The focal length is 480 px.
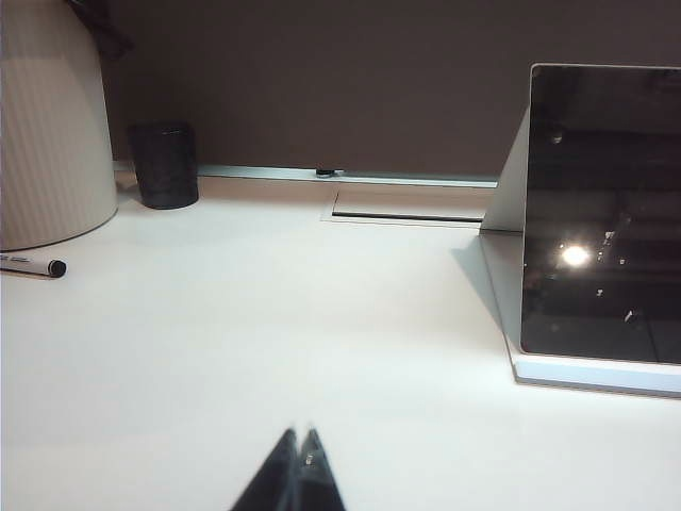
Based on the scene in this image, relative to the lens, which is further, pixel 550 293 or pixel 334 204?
pixel 334 204

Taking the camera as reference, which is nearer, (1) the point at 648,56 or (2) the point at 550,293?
(2) the point at 550,293

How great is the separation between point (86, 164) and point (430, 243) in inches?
15.58

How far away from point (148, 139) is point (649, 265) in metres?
0.551

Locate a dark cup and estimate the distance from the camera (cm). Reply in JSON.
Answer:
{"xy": [165, 164], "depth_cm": 61.5}

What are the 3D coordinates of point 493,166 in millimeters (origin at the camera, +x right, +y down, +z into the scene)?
(210, -132, 706)

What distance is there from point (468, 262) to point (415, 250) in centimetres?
5.9

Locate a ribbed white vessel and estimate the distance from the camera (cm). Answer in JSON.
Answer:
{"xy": [47, 118], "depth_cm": 48.3}

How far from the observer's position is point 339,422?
1.035 ft

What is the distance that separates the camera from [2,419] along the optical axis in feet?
1.030

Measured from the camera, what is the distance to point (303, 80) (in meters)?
0.671

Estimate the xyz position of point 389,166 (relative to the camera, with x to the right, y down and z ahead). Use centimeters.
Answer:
(6.0, -13.5, 72.1)

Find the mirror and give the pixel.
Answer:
(600, 213)

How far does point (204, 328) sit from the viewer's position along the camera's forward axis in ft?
1.330

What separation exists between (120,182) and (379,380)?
1.851 feet

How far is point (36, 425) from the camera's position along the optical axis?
31.1 centimetres

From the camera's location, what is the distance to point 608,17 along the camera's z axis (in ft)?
1.969

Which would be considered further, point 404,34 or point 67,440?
point 404,34

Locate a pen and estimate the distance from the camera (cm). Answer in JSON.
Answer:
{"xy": [35, 268], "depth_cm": 47.1}

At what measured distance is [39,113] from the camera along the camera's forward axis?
1.561ft

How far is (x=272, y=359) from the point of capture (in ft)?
1.216
